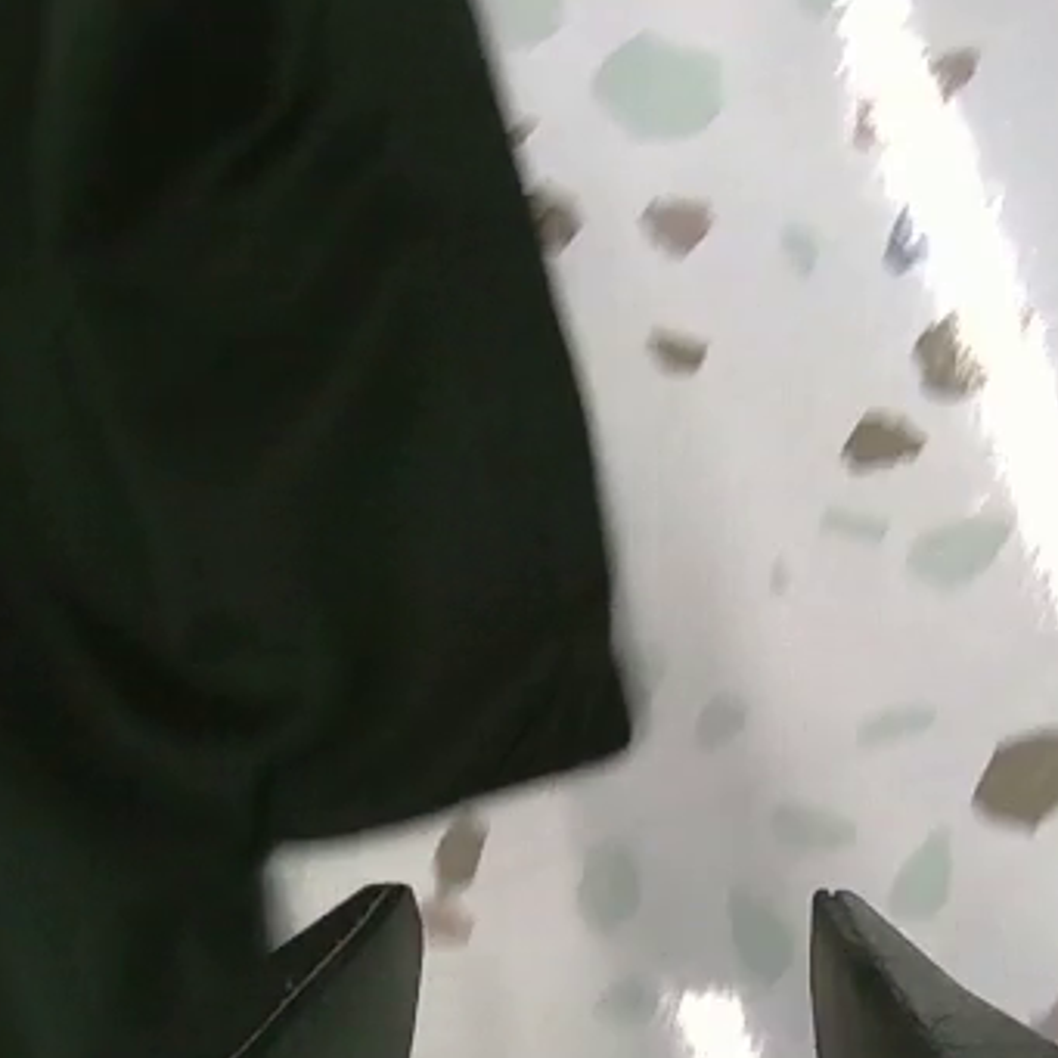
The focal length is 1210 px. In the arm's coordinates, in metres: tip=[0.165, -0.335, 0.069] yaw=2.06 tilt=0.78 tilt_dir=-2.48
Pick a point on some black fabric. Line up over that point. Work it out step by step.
Black fabric: pixel (138, 532)
Where the gripper would land: (683, 832)
Gap right in the picture ≈ -0.093 m
Gap up in the picture ≈ 0.051 m
Picture right, in the arm's axes = (cos(yaw), sin(yaw)) = (cos(2.06), sin(2.06)) = (-0.470, 0.883)
Picture up, in the arm's axes = (-sin(yaw), cos(yaw)) = (-0.883, -0.470)
Move = gap right * picture right + gap up * picture up = -0.093 * (-0.470, 0.883) + 0.051 * (-0.883, -0.470) = (-0.001, -0.106) m
New position = tip + move = (0.165, -0.335) + (-0.001, -0.106) = (0.164, -0.441) m
Length of the move = sqrt((-0.001)^2 + (-0.106)^2) = 0.106 m
Lined up before the move (within 0.02 m)? 0.106 >= 0.02, so no
